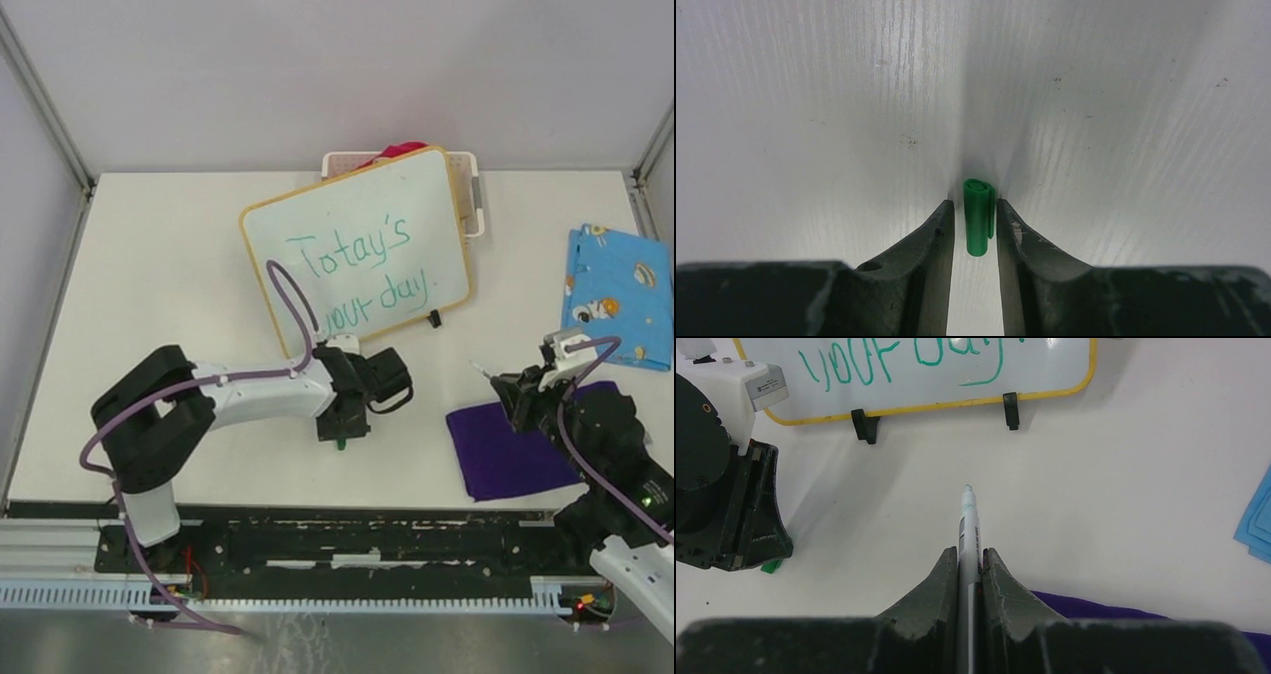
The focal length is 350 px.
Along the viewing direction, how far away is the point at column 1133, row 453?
About 13.1 inches

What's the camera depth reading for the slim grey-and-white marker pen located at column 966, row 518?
About 6.8 inches

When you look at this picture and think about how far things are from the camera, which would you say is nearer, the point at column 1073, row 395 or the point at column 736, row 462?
The point at column 736, row 462

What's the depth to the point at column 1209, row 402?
About 13.5 inches

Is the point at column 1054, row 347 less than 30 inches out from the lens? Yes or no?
Yes

